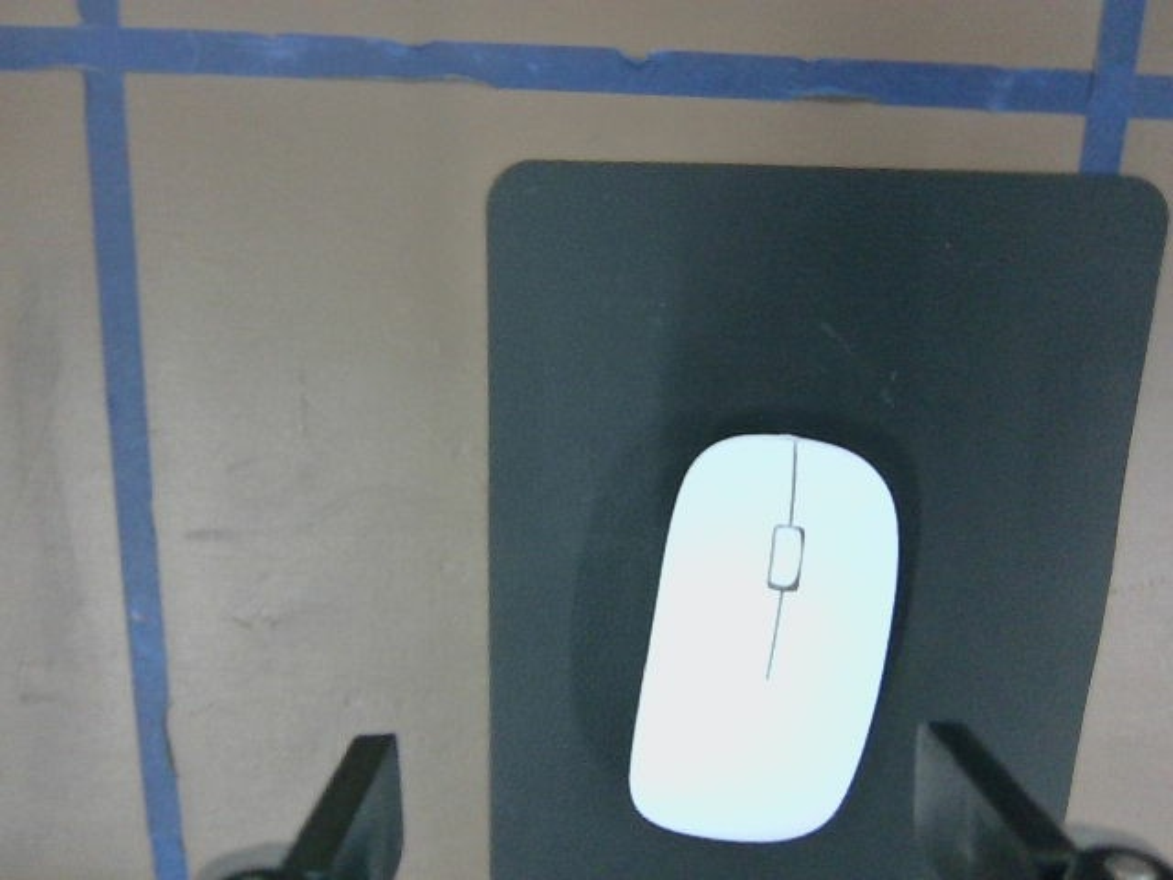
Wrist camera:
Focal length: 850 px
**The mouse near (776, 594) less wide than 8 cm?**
yes

